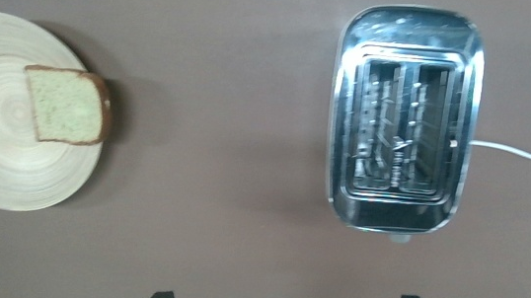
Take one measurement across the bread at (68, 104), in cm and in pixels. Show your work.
Physical size ~ 11.0 cm
Endpoints: (68, 69), (68, 142)
Apparent size = 142 - 69 = 73 px
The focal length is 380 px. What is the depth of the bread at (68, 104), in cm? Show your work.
Depth = focal length * physical size / apparent size = 380 * 11.0 / 73 = 57.3 cm
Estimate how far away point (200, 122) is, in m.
0.608
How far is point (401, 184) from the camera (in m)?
0.438
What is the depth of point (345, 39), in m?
0.403
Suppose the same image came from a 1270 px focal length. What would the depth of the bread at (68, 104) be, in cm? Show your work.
Depth = focal length * physical size / apparent size = 1270 * 11.0 / 73 = 191.4 cm
